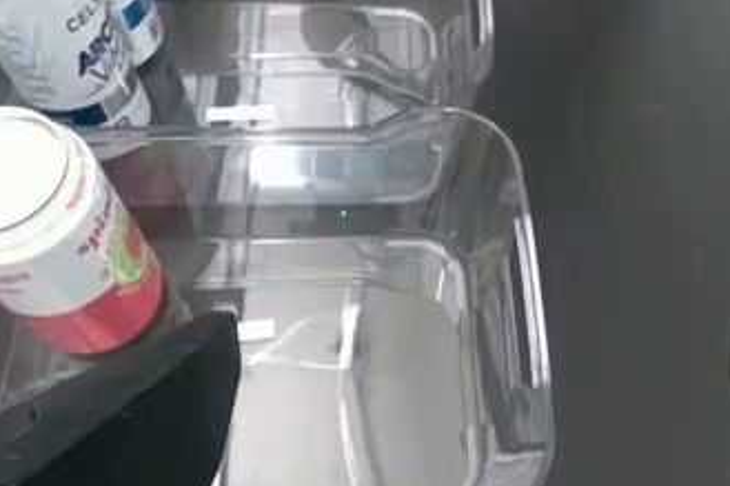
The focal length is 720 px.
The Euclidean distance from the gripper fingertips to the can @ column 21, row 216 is 20.8 cm.
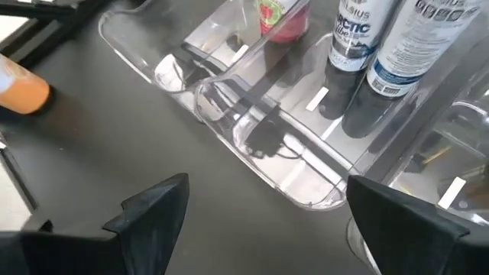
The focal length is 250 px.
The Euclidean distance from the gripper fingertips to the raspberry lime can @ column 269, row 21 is 27.5 cm.
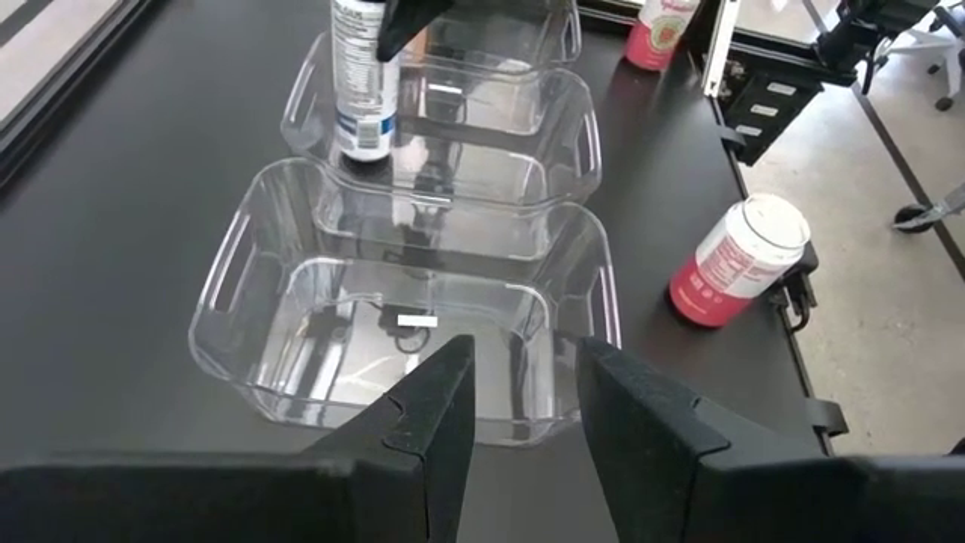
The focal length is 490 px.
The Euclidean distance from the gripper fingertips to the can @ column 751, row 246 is 32.7 cm.
